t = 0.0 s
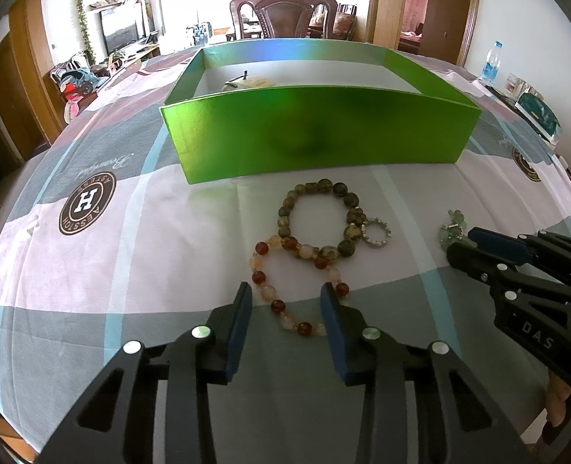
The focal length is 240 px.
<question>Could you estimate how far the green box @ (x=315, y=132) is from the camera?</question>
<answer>About 157 millimetres.</answer>
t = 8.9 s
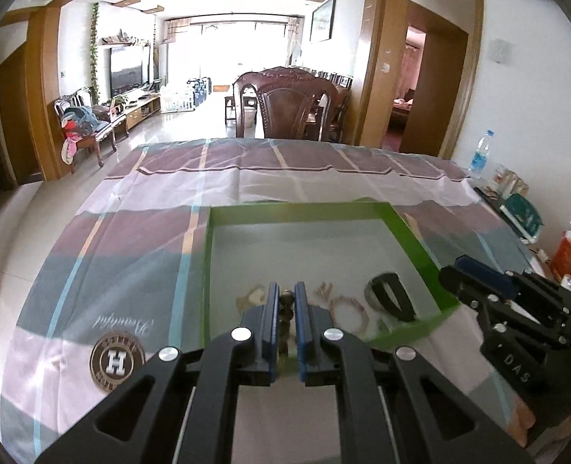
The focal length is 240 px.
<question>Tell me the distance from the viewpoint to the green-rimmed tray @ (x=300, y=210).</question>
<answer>About 332 millimetres.</answer>
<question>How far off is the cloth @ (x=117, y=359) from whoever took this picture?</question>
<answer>About 190 millimetres.</answer>
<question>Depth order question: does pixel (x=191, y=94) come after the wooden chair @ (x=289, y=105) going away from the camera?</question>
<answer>Yes.</answer>
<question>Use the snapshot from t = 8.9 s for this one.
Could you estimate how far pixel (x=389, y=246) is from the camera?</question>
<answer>About 356 millimetres.</answer>
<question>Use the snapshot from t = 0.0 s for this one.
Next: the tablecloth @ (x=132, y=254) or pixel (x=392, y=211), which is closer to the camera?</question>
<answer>The tablecloth @ (x=132, y=254).</answer>
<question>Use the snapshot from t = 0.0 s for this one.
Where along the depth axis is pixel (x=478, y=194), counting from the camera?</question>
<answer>About 181 millimetres.</answer>
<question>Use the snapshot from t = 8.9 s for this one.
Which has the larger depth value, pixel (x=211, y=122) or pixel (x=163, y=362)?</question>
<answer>Pixel (x=211, y=122).</answer>
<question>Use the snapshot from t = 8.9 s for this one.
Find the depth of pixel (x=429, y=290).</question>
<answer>About 268 millimetres.</answer>
